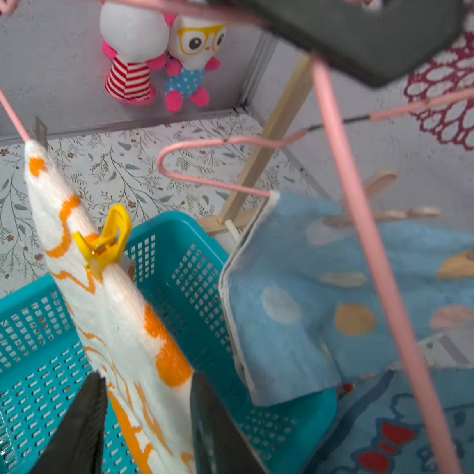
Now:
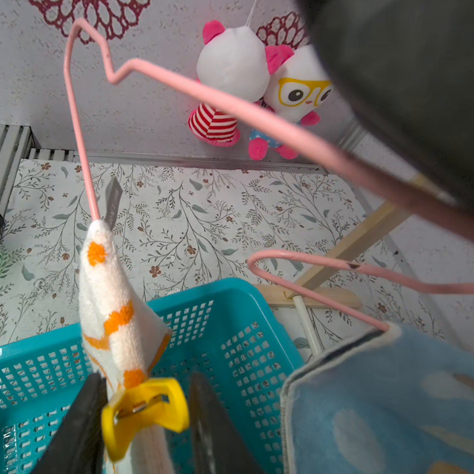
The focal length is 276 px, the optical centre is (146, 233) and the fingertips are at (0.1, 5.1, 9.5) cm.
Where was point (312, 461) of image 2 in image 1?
[250, 329]
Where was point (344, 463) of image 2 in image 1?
[272, 322]
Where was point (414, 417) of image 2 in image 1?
[313, 271]
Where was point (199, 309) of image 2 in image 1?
[144, 245]
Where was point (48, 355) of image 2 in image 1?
[11, 318]
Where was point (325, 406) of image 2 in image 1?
[254, 288]
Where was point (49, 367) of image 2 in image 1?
[15, 331]
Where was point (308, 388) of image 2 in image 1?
[237, 275]
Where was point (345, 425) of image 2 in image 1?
[270, 297]
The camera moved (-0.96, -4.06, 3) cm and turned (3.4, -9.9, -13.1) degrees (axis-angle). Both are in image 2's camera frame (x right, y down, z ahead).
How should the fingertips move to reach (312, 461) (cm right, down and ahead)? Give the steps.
Match in image 1: (250, 329)
Lens distortion: small, but non-square pixels can throw off triangulation
Depth by eye ≈ 23.6 cm
Right of the camera ≈ 14.2 cm
Down from the camera ≈ 18.3 cm
Offset = (right, down, depth) - fingertips = (14.2, 18.3, 23.6) - (0.1, 5.1, 9.5) = (14.1, 13.2, 14.1) cm
Between the fingers? no
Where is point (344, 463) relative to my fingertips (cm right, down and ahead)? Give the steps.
Match in image 1: (272, 322)
Lens distortion: small, but non-square pixels can throw off triangulation
Depth by eye ≈ 23.3 cm
Right of the camera ≈ 16.8 cm
Down from the camera ≈ 18.2 cm
Offset = (right, down, depth) - fingertips = (16.8, 18.2, 23.3) - (0.1, 5.1, 9.5) = (16.7, 13.1, 13.8) cm
Between the fingers? no
